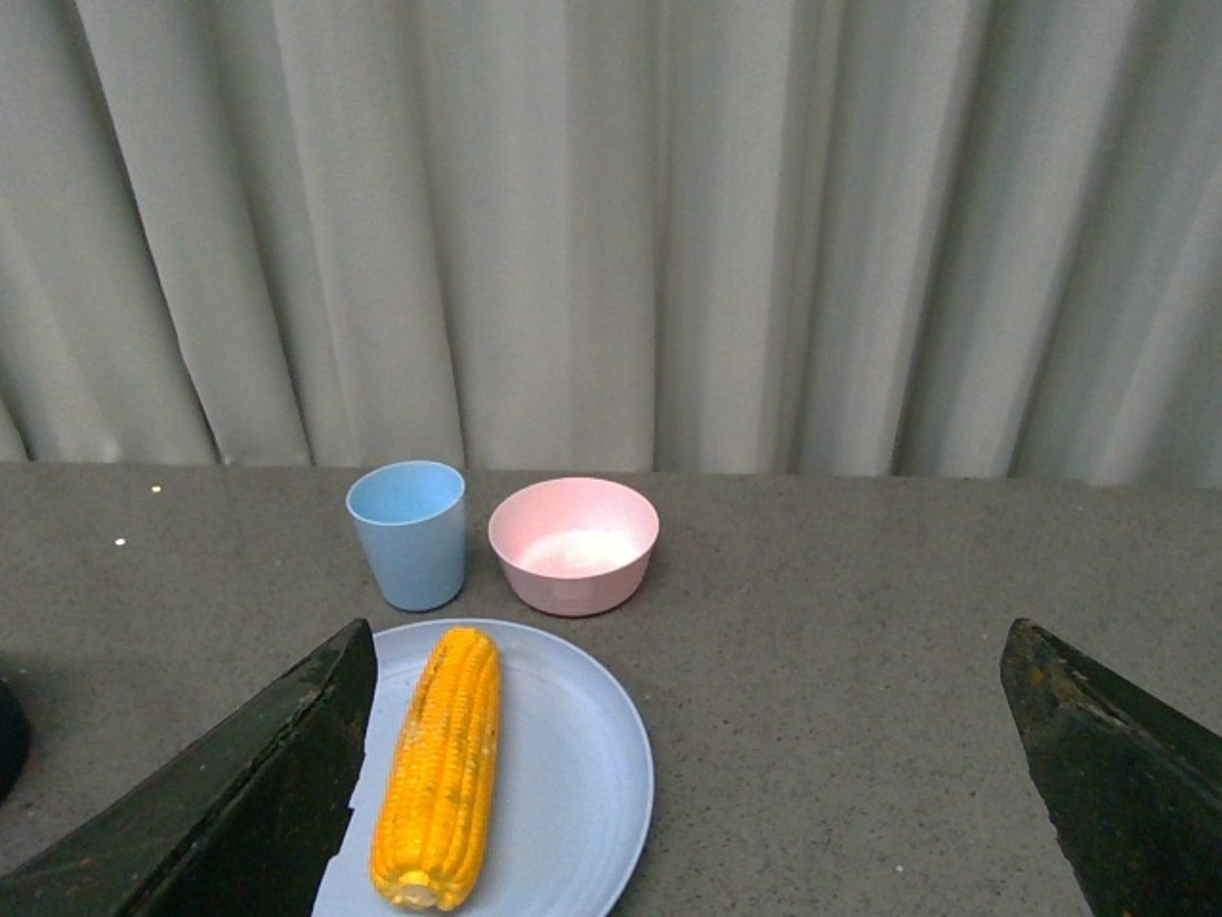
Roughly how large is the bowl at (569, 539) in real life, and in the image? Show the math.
Real size ≈ 11.2 cm
Opposite edges: (493, 547), (652, 547)
Size in pixels = 652 − 493 = 159 px
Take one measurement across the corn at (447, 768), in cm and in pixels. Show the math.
Real size ≈ 4.7 cm
Opposite edges: (395, 758), (492, 777)
Size in pixels = √((492 − 395)² + (777 − 758)²) = 99 px
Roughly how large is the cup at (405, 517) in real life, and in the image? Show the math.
Real size ≈ 10.2 cm
Opposite edges: (405, 463), (405, 610)
Size in pixels = 610 − 463 = 147 px
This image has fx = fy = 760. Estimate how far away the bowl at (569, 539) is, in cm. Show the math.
Distance = focal length × real size / size in pixels = 760 × 11.2 / 159 = 53.5 cm
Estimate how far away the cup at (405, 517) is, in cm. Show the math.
Distance = focal length × real size / size in pixels = 760 × 10.2 / 147 = 52.7 cm
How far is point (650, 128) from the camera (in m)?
0.56
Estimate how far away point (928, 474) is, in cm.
70.4
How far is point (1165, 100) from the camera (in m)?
0.53
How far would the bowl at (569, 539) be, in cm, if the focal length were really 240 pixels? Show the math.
Distance = focal length × real size / size in pixels = 240 × 11.2 / 159 = 16.9 cm
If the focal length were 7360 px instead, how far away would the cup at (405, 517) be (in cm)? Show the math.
Distance = focal length × real size / size in pixels = 7360 × 10.2 / 147 = 510.7 cm
